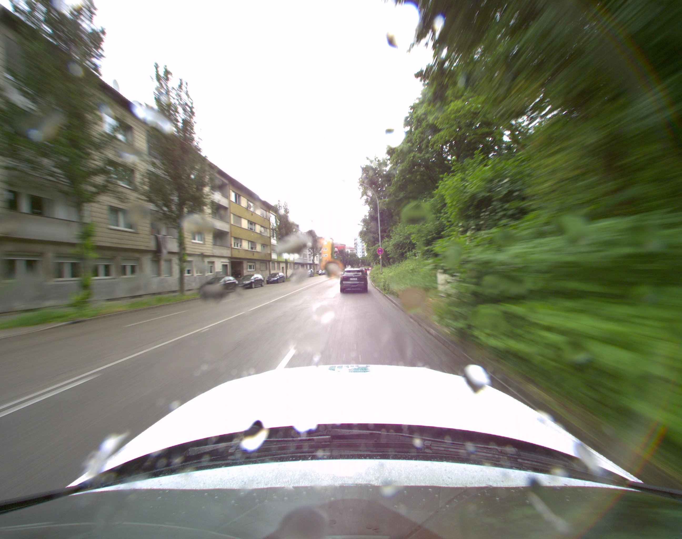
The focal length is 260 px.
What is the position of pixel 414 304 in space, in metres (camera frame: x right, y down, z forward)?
(2.59, 1.37, 9.59)

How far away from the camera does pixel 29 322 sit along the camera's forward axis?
8.71 meters

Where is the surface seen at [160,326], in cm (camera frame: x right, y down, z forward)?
(-563, 176, 774)

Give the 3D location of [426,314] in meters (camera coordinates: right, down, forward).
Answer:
(2.46, 1.41, 7.76)

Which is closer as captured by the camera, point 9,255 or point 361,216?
point 9,255

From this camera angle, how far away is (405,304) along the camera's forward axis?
9763 millimetres

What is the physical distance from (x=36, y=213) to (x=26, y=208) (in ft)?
7.30

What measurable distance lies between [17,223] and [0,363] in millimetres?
10966

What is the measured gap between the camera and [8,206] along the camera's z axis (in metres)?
11.1

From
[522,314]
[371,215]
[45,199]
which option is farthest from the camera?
[371,215]

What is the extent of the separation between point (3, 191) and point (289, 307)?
1318cm

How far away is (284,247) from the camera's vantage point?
42.3m

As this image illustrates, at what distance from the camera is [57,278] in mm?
13093

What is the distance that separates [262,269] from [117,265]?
2591 cm

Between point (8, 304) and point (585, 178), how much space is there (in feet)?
66.5

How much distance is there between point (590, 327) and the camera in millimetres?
2231

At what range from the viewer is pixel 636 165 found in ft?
12.1

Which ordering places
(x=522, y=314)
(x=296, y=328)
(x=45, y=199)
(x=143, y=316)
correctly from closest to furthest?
(x=522, y=314)
(x=296, y=328)
(x=143, y=316)
(x=45, y=199)

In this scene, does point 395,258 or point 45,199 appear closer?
point 45,199

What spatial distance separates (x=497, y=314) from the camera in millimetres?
3807

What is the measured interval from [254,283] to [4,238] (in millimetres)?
16490

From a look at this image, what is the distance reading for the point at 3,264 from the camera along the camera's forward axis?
436 inches

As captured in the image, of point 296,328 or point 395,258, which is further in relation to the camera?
point 395,258
